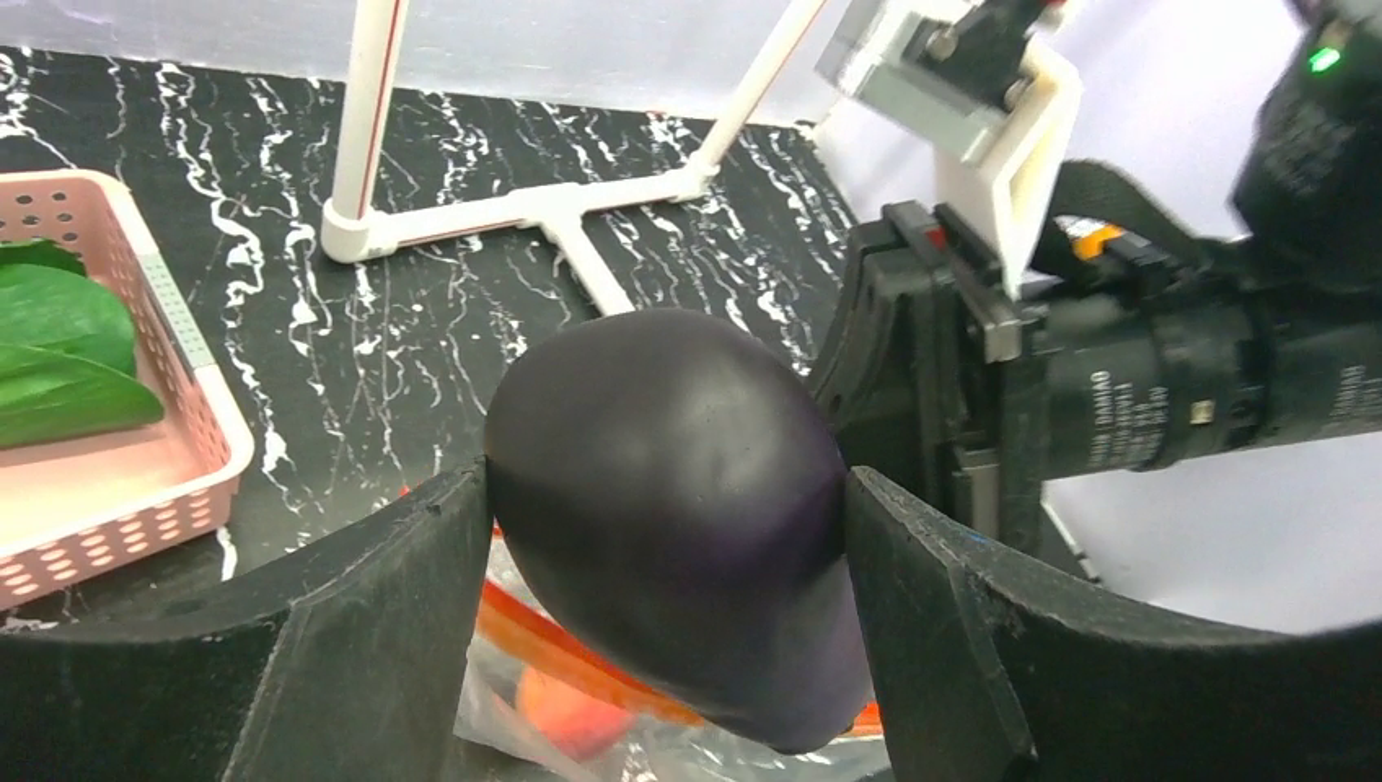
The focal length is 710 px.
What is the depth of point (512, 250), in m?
0.621
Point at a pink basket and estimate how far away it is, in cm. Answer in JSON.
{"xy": [127, 509], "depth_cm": 31.9}
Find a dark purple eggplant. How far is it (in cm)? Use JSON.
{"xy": [664, 452], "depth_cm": 12.6}
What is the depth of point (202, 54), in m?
0.568
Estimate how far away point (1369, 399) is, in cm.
16.8
